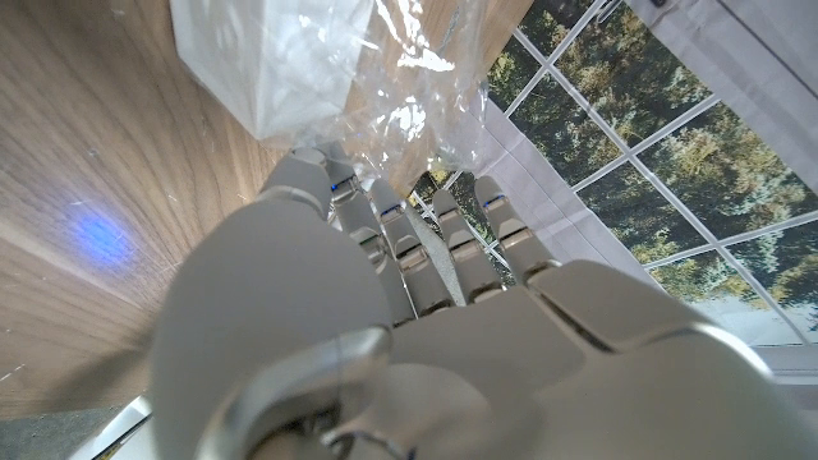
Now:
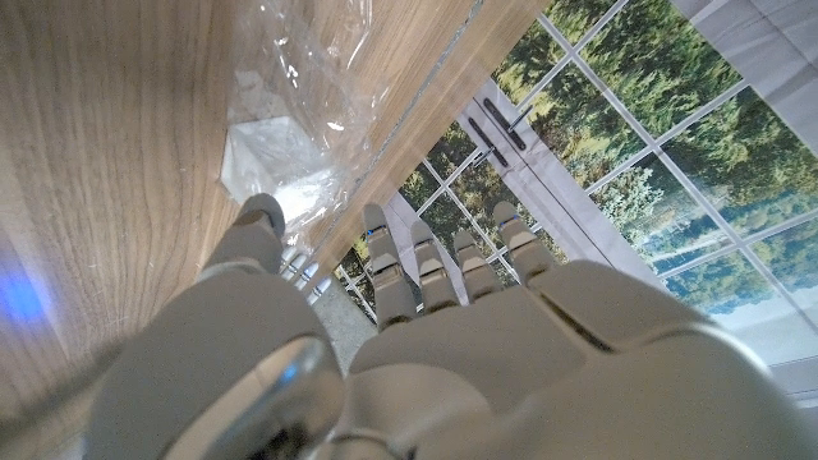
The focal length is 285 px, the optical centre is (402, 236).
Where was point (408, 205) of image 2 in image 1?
[493, 105]
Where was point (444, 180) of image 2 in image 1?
[546, 57]
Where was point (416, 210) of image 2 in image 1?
[504, 109]
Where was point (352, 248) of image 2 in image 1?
[425, 172]
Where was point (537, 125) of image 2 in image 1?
out of view
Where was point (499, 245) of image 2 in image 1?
[632, 142]
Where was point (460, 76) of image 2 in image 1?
out of view
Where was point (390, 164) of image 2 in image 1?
[472, 36]
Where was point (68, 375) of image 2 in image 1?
[151, 319]
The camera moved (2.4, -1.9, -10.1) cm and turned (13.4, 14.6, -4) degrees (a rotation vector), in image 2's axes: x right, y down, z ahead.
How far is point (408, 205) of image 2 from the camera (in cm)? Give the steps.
Same point in image 1: (493, 105)
Lens distortion: small, but non-square pixels can throw off triangulation
Estimated depth ≈ 76.8 cm
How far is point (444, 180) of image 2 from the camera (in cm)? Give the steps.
Same point in image 1: (546, 57)
Lens distortion: small, but non-square pixels can throw off triangulation
Estimated depth ≈ 68.8 cm
